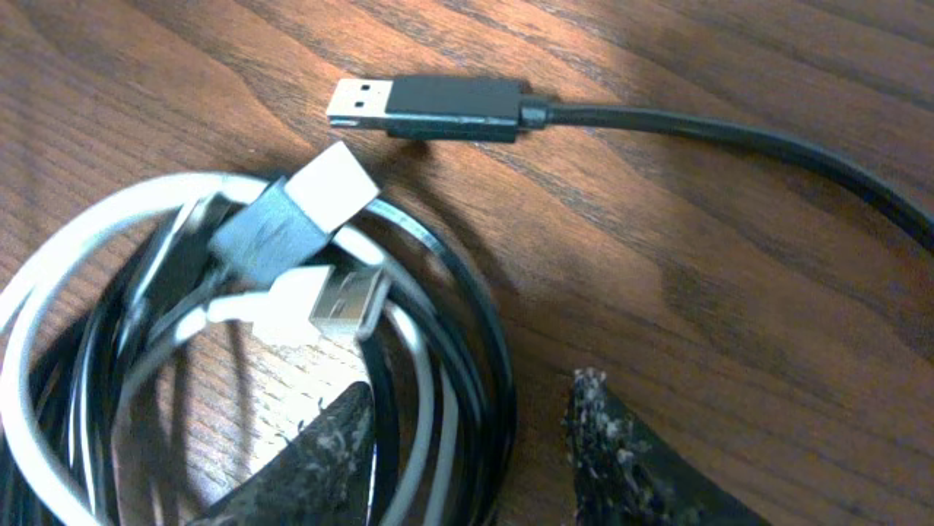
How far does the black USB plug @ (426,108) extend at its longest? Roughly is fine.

5 cm, roughly.

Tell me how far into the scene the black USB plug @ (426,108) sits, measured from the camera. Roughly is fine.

10 cm.

